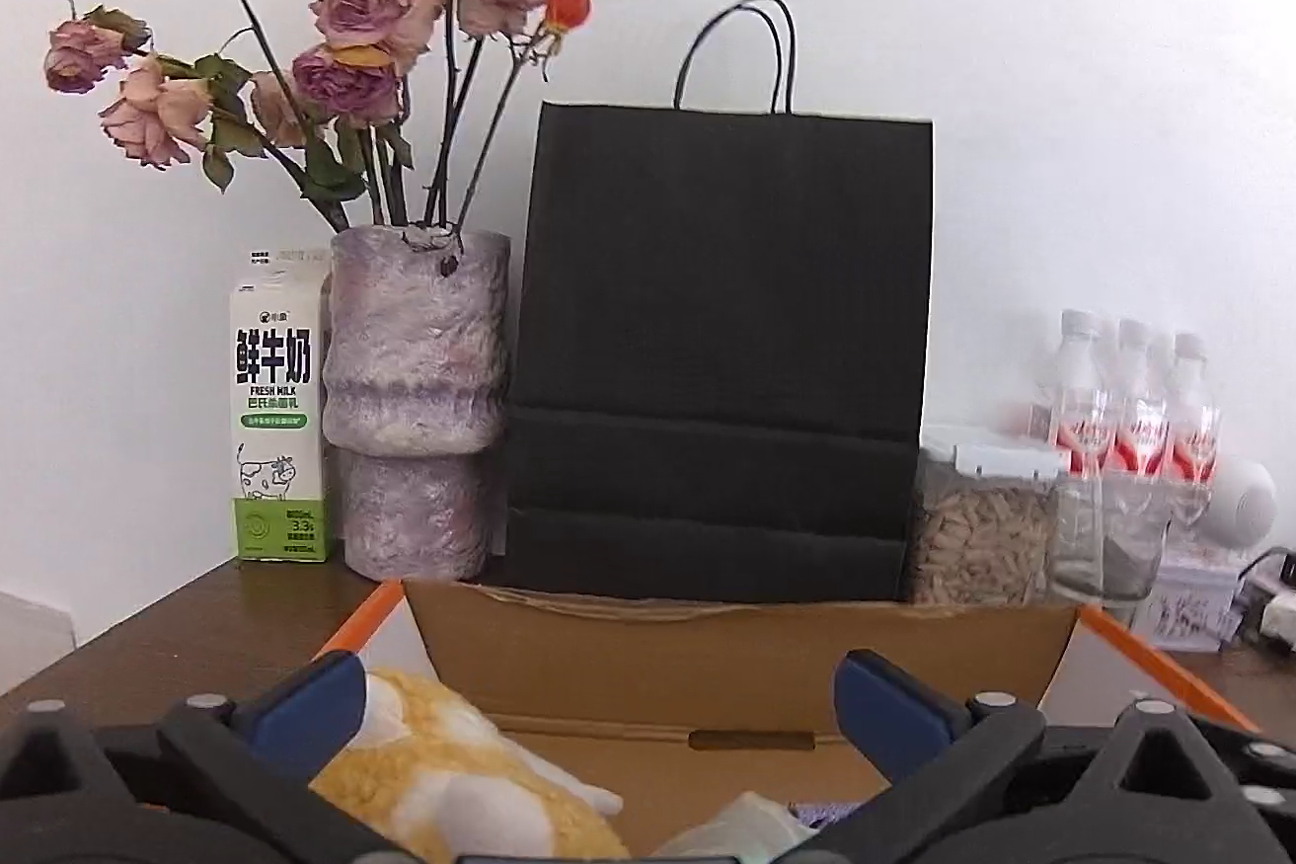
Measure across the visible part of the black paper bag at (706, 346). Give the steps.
Physical span ≈ 25.0 cm
Edges: (519, 323), (924, 374)
Apparent span = √((924 - 519)² + (374 - 323)²) = 408 px
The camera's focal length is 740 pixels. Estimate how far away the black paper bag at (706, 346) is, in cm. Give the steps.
Distance from the camera = focal length · physical span / apparent span = 740 · 25.0 / 408 = 45.3 cm
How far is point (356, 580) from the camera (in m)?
0.49
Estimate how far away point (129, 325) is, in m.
0.60
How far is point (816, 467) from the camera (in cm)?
43.5
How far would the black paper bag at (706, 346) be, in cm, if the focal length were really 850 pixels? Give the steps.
Distance from the camera = focal length · physical span / apparent span = 850 · 25.0 / 408 = 52.1 cm
